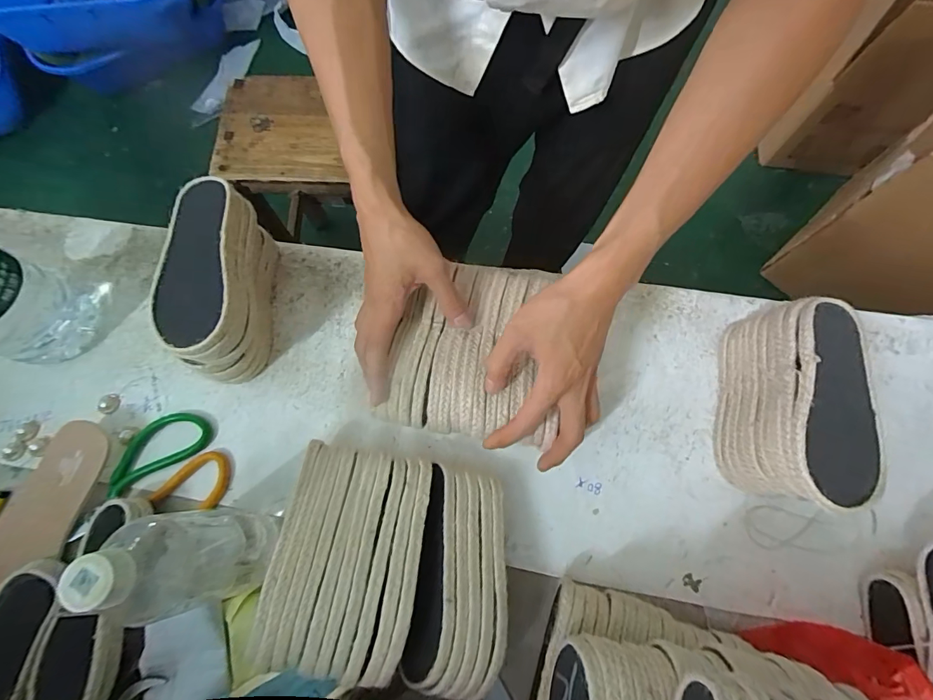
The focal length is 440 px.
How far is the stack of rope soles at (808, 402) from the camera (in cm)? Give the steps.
Edge pixels: (817, 296), (817, 503)
Actual size ≈ 18.5 cm
Apparent size = 503 - 296 = 207 px
Depth = focal length * actual size / apparent size = 440 * 18.5 / 207 = 39.3 cm
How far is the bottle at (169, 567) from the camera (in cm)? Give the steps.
Edge pixels: (56, 599), (281, 524)
Actual size ≈ 17.7 cm
Apparent size = sqrt((281 - 56)^2 + (599 - 524)^2) = 237 px
Depth = focal length * actual size / apparent size = 440 * 17.7 / 237 = 32.9 cm
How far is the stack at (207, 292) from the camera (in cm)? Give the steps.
Edge pixels: (221, 178), (208, 376)
Actual size ≈ 19.8 cm
Apparent size = sqrt((221 - 208)^2 + (376 - 178)^2) = 198 px
Depth = focal length * actual size / apparent size = 440 * 19.8 / 198 = 44.0 cm
